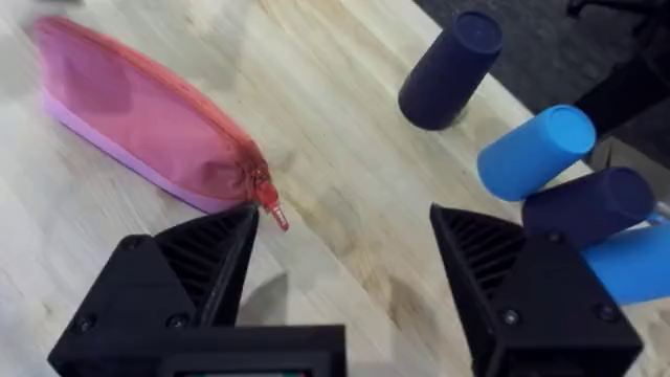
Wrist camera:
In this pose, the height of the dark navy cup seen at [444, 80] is 122 mm.
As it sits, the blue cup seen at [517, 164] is 104 mm tall.
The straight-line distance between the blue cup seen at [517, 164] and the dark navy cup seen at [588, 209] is 76 mm.
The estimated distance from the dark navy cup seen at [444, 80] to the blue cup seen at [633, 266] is 252 mm.
